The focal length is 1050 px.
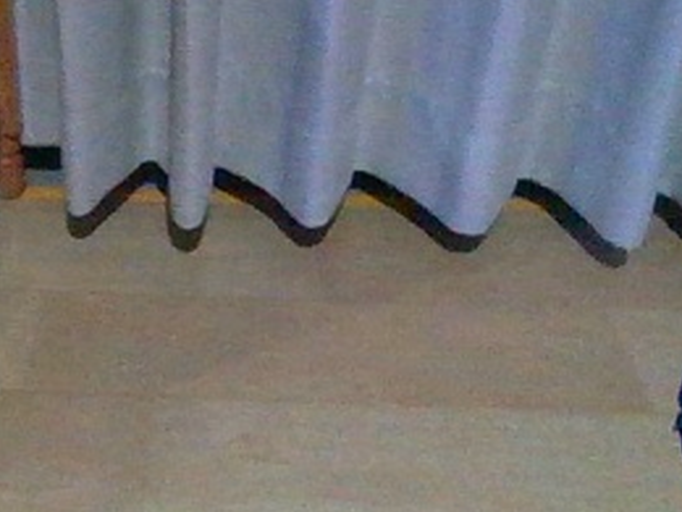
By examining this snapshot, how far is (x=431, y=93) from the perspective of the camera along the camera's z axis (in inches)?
37.19

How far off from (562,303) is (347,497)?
321 millimetres

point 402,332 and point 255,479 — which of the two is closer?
point 255,479

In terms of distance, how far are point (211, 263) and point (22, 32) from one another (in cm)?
28.2

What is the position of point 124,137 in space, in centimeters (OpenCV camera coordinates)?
(-20.6, -11.2, 97.8)

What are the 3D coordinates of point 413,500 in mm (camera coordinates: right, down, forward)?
(49, 176, 798)

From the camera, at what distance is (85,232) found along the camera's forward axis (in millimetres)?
1021

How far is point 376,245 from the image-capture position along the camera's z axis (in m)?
1.050

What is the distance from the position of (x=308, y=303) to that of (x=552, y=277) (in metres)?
0.239

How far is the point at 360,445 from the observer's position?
0.835 m

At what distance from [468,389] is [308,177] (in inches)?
8.90

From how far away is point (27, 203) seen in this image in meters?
1.048

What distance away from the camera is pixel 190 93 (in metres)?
0.901

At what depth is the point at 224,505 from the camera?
2.523ft

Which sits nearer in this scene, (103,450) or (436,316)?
(103,450)

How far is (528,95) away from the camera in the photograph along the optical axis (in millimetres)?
917

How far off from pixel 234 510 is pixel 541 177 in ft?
1.449

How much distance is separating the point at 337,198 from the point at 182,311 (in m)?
0.173

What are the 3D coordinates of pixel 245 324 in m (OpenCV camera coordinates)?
(-0.086, 0.060, 0.935)

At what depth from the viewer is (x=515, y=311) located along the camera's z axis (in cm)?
99.0
